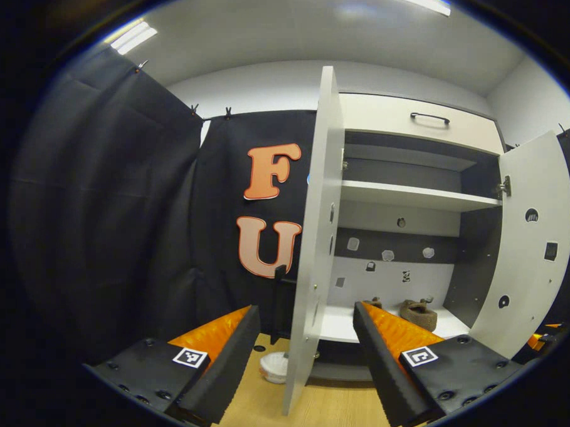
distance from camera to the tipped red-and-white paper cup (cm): not in this picture
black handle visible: YES
